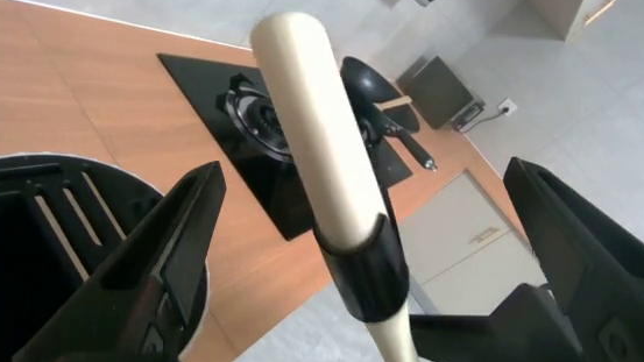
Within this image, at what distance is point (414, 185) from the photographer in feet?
3.84

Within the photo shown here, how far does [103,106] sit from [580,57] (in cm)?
209.7

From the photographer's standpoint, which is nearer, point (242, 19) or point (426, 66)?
point (242, 19)

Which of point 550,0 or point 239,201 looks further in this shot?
point 550,0

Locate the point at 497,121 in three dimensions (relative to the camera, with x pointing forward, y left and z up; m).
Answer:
(2.020, -0.968, 0.328)

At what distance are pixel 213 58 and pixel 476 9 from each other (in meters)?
1.37

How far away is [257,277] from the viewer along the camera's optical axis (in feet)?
1.74

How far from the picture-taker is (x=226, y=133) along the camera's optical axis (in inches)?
26.96

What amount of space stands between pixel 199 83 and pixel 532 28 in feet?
6.12

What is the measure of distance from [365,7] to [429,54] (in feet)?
2.50

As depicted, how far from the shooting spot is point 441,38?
1740mm

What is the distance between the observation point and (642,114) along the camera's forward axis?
5.577ft

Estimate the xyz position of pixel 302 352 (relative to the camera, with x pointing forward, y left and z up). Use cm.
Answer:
(153.7, 8.1, -70.9)

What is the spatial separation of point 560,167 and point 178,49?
1.91m

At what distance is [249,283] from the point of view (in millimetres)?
512

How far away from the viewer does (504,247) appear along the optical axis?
1.69m

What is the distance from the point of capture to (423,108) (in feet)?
6.30

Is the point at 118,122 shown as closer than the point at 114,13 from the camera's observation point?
Yes

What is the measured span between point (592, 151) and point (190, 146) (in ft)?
6.55

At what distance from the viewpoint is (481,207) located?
174.2cm

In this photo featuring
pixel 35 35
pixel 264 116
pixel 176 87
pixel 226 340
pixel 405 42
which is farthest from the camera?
pixel 405 42

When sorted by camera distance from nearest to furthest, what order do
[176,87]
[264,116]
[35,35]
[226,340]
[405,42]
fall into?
1. [226,340]
2. [35,35]
3. [176,87]
4. [264,116]
5. [405,42]

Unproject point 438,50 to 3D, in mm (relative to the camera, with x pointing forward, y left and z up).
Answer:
(1842, -578, 648)
